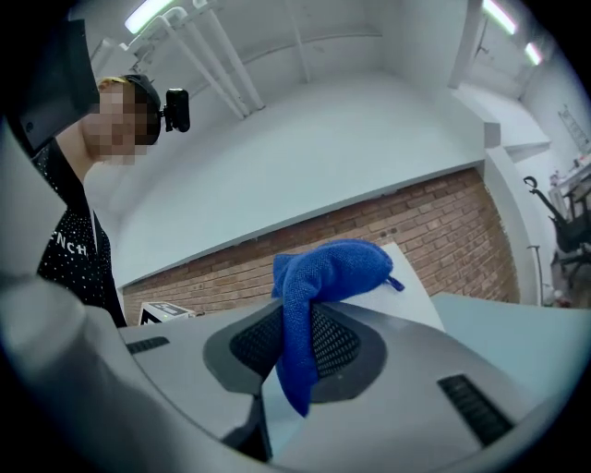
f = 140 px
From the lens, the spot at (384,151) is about 73cm away.
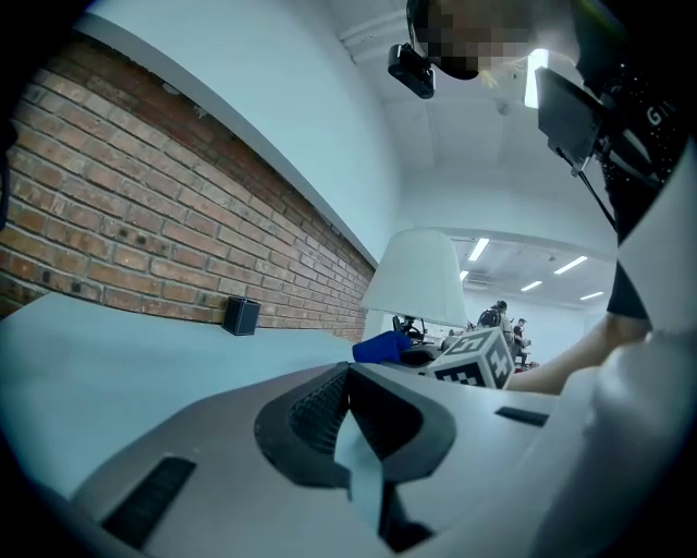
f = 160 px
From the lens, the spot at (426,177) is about 205cm away.
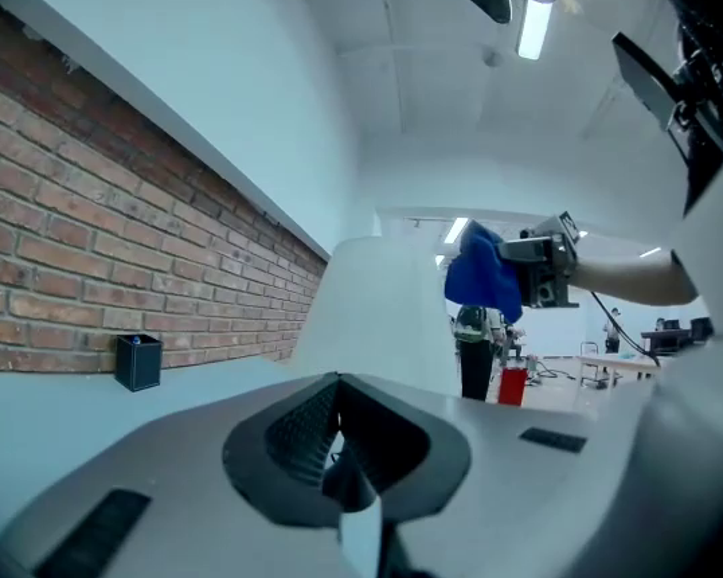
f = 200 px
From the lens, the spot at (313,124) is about 95cm away.
